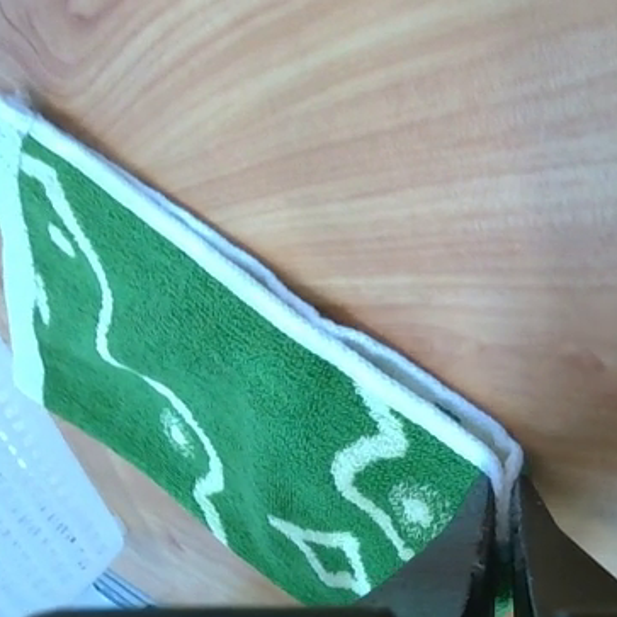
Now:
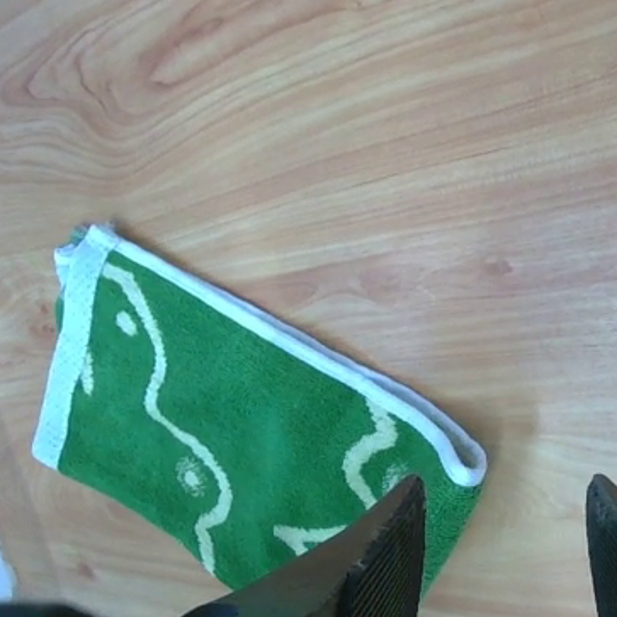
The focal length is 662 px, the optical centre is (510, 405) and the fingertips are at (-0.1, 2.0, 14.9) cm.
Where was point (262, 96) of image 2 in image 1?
[204, 41]
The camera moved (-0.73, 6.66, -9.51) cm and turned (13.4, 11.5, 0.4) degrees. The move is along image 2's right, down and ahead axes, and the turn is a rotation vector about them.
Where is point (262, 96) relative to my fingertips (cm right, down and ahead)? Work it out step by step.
In image 1: (204, 41)
Lens distortion: small
Corrected for the turn = (204, 41) rotated by (-13.4, -11.5, -0.4) degrees = (63, 196)
Shift in x = 63 − 262 = -199 px
Pixels from centre = 63 − 510 = -447 px
Depth = (focal length × move right − pixels from centre × move ahead) ÷ shift = (662 × (-0.73) − (-447) × (-9.51)) ÷ (-199) = (-483.26 − 4250.97) ÷ (-199) = -4734.23 ÷ (-199) = 23.8 cm
Right of the camera ≈ -9.1 cm
Down from the camera ≈ -11.3 cm
Offset = (right, down, depth) − fingertips = (-9.1, -11.3, 23.8) − (-0.1, 2.0, 14.9) = (-9.0, -13.3, 8.9) cm
Would closing now pinch that exact spot? no
